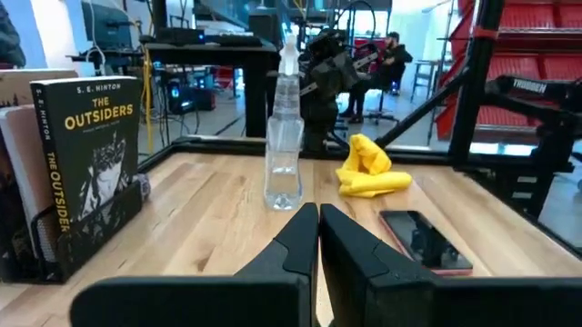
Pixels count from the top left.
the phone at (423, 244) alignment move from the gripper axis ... right by 171 mm, then down by 187 mm
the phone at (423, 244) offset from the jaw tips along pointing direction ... 251 mm
